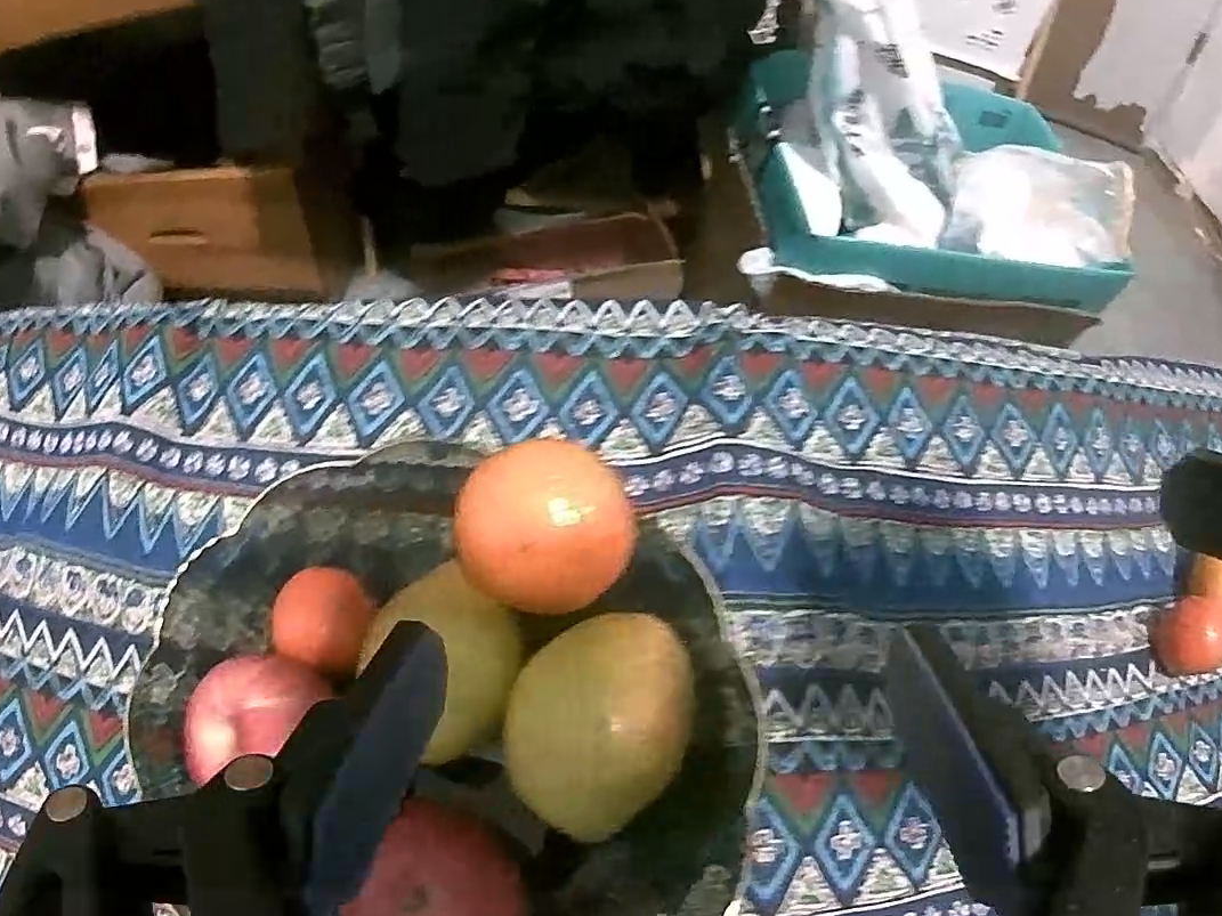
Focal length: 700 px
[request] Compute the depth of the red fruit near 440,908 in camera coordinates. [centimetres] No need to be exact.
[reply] 18 centimetres
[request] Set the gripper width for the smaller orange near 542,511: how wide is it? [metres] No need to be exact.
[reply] 0.06 metres
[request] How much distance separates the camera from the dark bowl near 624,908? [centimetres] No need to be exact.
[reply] 23 centimetres
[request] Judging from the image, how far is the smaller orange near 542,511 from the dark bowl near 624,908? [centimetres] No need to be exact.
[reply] 16 centimetres
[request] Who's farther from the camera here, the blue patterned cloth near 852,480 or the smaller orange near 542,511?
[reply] the blue patterned cloth
